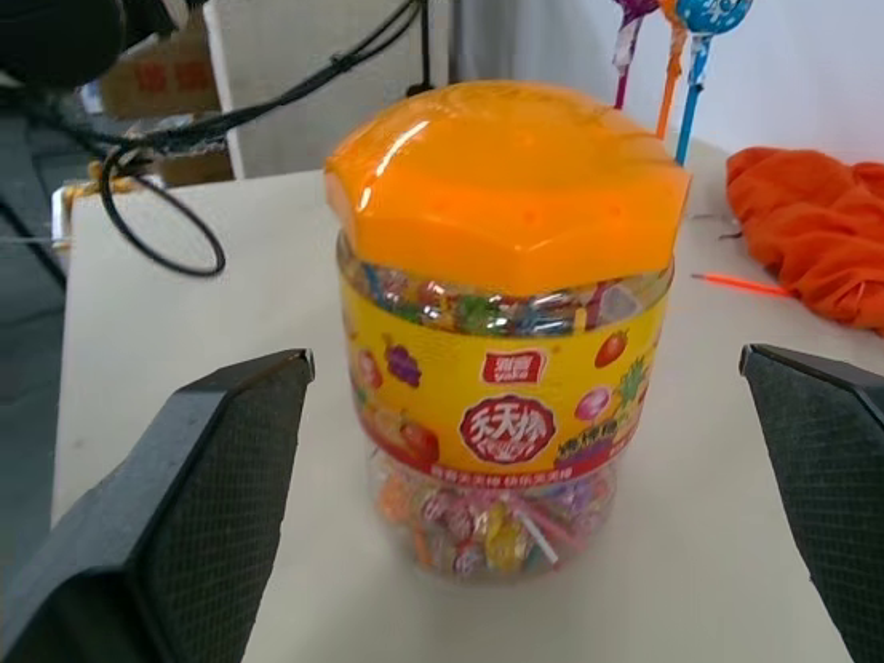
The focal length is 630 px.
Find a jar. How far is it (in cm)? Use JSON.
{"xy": [509, 214], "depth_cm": 20.0}
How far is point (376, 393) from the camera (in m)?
0.259
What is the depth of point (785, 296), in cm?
53.7
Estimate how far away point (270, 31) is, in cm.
102.4
